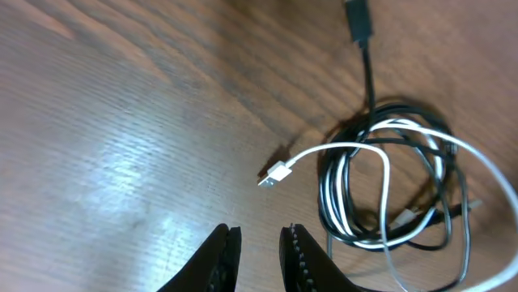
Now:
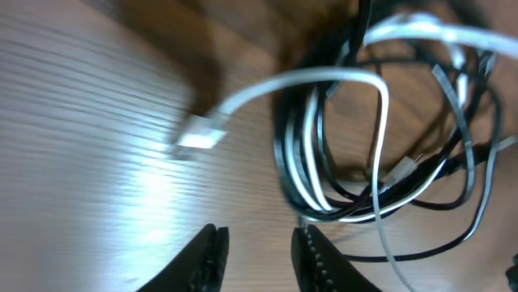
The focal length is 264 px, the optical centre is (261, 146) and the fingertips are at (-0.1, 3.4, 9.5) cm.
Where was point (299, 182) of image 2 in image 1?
[331, 210]
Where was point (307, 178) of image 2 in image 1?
[337, 209]
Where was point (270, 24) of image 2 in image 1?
[323, 117]
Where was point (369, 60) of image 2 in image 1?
[375, 139]
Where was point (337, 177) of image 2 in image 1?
[357, 216]
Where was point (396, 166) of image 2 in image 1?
[399, 215]
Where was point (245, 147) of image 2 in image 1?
[301, 185]
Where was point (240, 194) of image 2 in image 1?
[292, 218]
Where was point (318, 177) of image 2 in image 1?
[344, 210]
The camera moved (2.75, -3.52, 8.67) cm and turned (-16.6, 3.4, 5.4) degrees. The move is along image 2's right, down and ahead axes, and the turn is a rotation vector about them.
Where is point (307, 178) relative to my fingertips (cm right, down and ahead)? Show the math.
Same point in image 1: (337, 209)
Lens distortion: small
Corrected for the turn = (337, 209) rotated by (16.6, -3.4, -5.4) degrees = (321, 125)
Shift in y = 125 - 178 = -53 px
Pixels from centre = 125 - 146 = -21 px
Depth = (focal length · move down - pixels from centre · move ahead) / shift = (264 · (-3.52) - (-21) · 8.67) / (-53) = (-929.28 - (-182.07)) / (-53) = -747.21 / (-53) = 14.1 cm
Right of the camera = (x - centre x) · depth / focal length = (307 - 261) · 14.1 / 264 = 2.5 cm
Down from the camera = (y - centre y) · depth / focal length = (178 - 146) · 14.1 / 264 = 1.7 cm
From the fingertips = (right, down, depth) - fingertips = (2.5, 1.7, 14.1) - (-0.1, 3.4, 9.5) = (2.6, -1.7, 4.6) cm
Between the fingers? no
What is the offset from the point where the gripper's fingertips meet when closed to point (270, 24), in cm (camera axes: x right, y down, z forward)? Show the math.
Same point in image 1: (323, 117)
Lens distortion: small
Corrected for the turn = (323, 117) rotated by (16.6, -3.4, -5.4) degrees = (304, 30)
Shift in x = 304 - 270 = 34 px
Pixels from centre = 304 - 261 = 43 px
Depth = (focal length · move right - pixels from centre · move ahead) / shift = (264 · 2.75 - 43 · 8.67) / 34 = (726 - 372.81) / 34 = 353.19 / 34 = 10.4 cm
Right of the camera = (x - centre x) · depth / focal length = (270 - 261) · 10.4 / 264 = 0.4 cm
Down from the camera = (y - centre y) · depth / focal length = (24 - 146) · 10.4 / 264 = -4.8 cm
From the fingertips = (right, down, depth) - fingertips = (0.4, -4.8, 10.4) - (-0.1, 3.4, 9.5) = (0.5, -8.2, 0.9) cm
Between the fingers? no
